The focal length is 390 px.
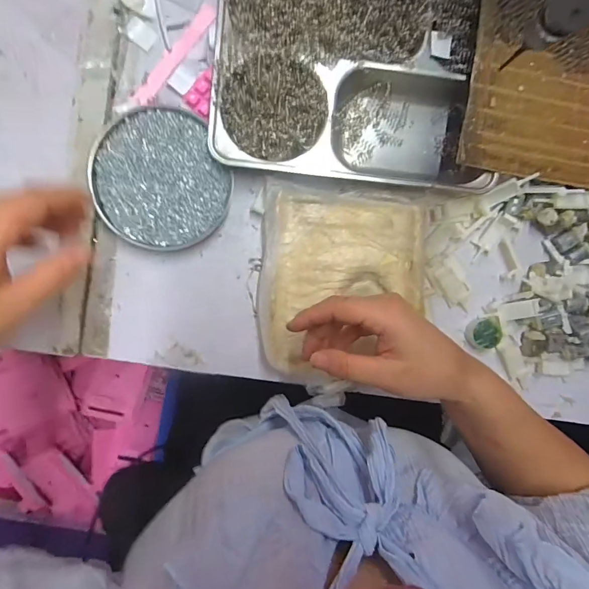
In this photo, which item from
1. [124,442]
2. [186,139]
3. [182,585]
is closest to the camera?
[182,585]

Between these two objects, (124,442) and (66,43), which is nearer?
(66,43)

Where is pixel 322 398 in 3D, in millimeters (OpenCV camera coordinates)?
(29, 106, 396)

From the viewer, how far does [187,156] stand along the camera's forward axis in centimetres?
38.4

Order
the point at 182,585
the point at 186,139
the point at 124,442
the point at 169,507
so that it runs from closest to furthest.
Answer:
the point at 182,585 < the point at 169,507 < the point at 186,139 < the point at 124,442

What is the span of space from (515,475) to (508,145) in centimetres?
30.8

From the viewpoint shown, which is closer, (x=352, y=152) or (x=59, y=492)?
(x=352, y=152)

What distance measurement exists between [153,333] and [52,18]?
0.324 meters

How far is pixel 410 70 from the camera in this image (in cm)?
37.5

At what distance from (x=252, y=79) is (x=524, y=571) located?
1.343 feet

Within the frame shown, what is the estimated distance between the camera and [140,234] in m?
0.385

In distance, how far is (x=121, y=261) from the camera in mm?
408

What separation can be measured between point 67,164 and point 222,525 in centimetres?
35.9

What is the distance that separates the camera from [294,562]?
232 millimetres

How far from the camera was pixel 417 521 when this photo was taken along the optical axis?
25.3 centimetres

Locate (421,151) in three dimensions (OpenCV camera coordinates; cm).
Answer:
(13.5, -15.2, 41.4)

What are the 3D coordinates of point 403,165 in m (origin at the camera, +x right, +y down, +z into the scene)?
(0.115, -0.136, 0.412)

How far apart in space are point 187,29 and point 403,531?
0.473 m

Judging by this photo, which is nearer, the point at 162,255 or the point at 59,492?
the point at 162,255

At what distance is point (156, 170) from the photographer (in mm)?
384

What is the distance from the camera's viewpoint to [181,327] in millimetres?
417

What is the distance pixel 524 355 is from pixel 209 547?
1.201 feet

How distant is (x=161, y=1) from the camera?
1.273 feet
